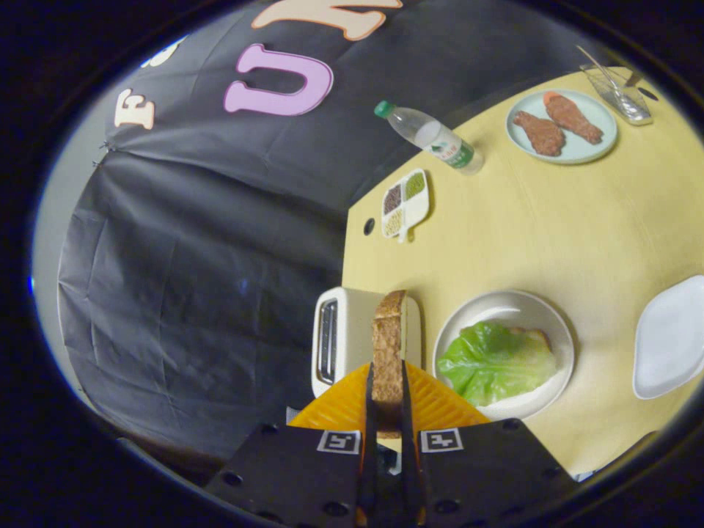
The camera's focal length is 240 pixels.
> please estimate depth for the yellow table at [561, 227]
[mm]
Roughly 228 mm
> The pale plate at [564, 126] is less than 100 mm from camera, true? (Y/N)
N
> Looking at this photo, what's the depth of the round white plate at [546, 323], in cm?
Roughly 20.8 cm
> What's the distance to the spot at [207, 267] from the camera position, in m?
Roughly 0.755 m
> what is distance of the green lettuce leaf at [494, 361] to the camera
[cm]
Roughly 24.4 cm
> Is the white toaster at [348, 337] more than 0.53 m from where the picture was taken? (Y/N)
N
